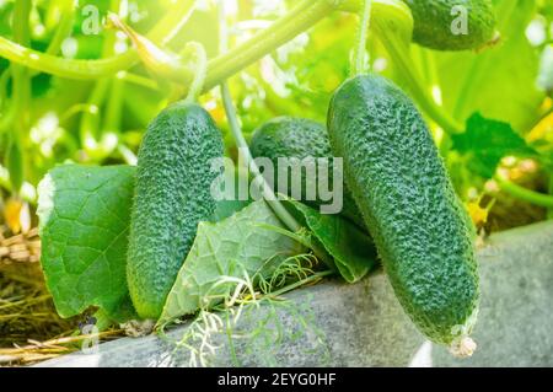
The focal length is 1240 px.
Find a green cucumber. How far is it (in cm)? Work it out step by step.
Pixel: (407, 205)
Endpoints: (355, 78), (466, 353)
Apparent span = sqrt((466 - 355)^2 + (353 - 78)^2) = 297 px
True span ≈ 11.8 cm
Depth = focal length * true span / apparent span = 1240 * 11.8 / 297 = 49.3 cm
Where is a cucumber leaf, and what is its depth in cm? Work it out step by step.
Pixel: (91, 236)
Endpoints: (69, 315), (111, 167)
Apparent span = sqrt((111 - 69)^2 + (315 - 167)^2) = 154 px
True span ≈ 6.4 cm
Depth = focal length * true span / apparent span = 1240 * 6.4 / 154 = 51.5 cm
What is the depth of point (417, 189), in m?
0.492
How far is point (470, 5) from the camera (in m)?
0.582
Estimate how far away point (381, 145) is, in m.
0.496
